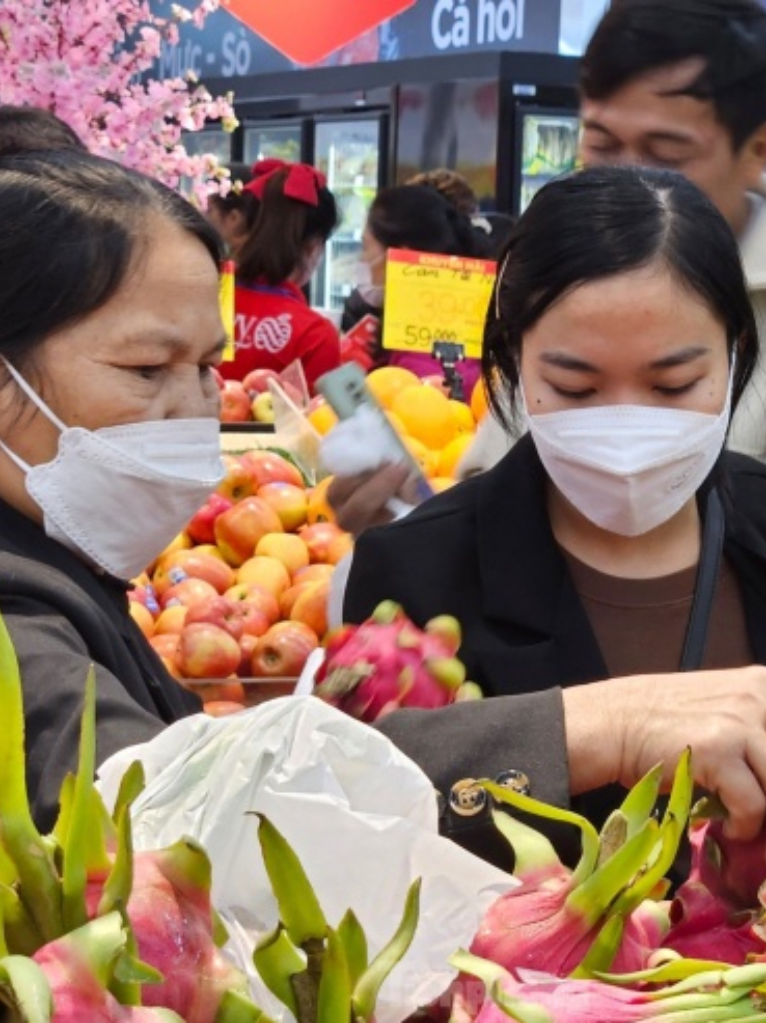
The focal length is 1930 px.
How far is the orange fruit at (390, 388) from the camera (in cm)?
504.7
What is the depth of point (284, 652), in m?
3.54
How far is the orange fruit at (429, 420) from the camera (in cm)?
464.8
